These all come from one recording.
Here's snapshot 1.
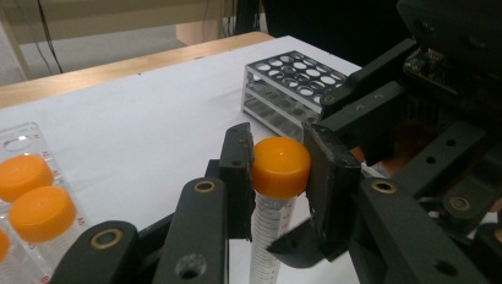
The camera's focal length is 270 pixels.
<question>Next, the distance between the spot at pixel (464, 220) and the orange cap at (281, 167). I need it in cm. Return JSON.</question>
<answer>{"estimate_cm": 6.0}</answer>
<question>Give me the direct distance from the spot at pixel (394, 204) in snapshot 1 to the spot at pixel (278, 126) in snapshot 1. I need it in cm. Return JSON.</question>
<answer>{"estimate_cm": 28.0}</answer>
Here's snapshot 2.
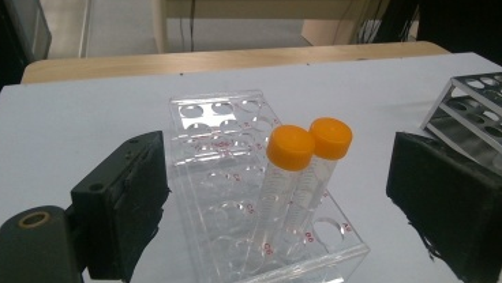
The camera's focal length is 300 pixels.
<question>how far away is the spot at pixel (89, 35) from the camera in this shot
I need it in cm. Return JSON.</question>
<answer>{"estimate_cm": 201.9}</answer>
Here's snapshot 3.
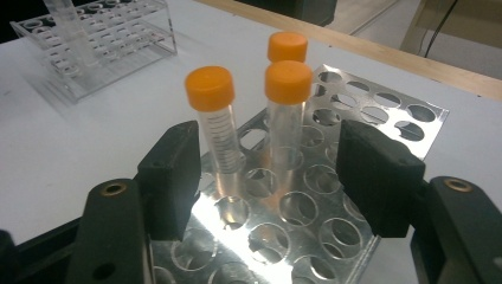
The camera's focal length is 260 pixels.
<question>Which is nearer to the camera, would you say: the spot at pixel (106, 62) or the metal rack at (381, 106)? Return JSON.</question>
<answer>{"estimate": "metal rack at (381, 106)"}</answer>
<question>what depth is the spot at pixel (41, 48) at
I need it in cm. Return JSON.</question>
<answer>{"estimate_cm": 25.1}</answer>
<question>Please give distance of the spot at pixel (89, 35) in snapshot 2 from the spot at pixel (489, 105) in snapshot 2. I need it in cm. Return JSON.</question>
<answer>{"estimate_cm": 229.8}</answer>
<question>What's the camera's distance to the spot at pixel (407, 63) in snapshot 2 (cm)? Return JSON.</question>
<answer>{"estimate_cm": 52.4}</answer>
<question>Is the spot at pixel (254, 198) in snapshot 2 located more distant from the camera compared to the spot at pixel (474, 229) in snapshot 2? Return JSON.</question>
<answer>{"estimate": true}</answer>
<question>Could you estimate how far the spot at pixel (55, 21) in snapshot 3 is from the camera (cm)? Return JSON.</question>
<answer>{"estimate_cm": 26.5}</answer>
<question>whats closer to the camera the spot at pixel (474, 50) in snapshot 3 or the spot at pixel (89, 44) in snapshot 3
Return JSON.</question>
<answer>{"estimate": "spot at pixel (89, 44) in snapshot 3"}</answer>
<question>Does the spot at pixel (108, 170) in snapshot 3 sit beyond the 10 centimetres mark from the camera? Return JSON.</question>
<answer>{"estimate": true}</answer>
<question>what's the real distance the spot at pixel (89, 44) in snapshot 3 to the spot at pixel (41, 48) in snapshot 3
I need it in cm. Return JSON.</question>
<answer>{"estimate_cm": 4.6}</answer>
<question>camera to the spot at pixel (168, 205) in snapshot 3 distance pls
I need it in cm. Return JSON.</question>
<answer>{"estimate_cm": 7.5}</answer>
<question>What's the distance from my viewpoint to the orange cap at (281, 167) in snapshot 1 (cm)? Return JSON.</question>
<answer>{"estimate_cm": 10.0}</answer>
